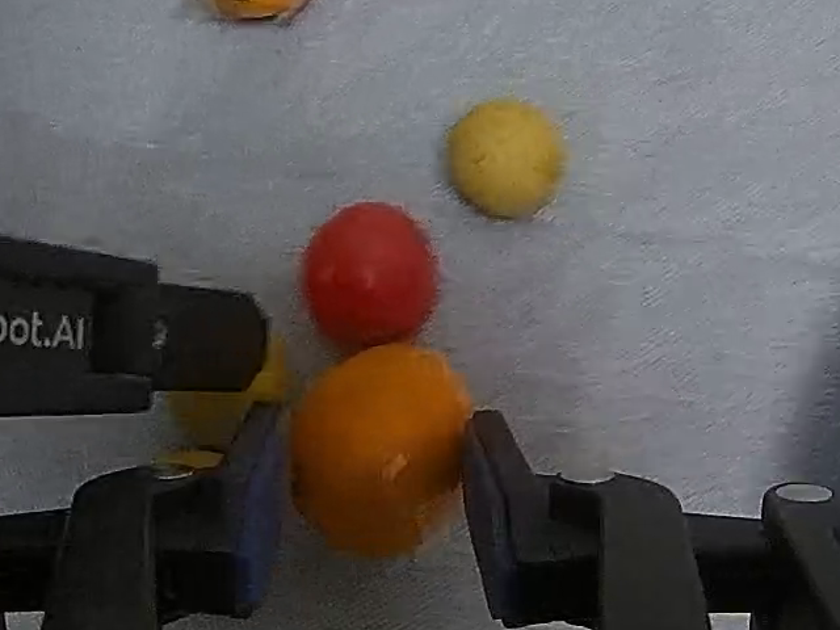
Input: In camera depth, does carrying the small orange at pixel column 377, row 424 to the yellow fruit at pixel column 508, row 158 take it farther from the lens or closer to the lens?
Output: farther
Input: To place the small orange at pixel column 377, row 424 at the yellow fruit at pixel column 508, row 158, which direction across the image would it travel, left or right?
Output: right
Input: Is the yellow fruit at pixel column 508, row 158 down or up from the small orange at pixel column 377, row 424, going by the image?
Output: up
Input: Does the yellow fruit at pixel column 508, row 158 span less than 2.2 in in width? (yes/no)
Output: yes
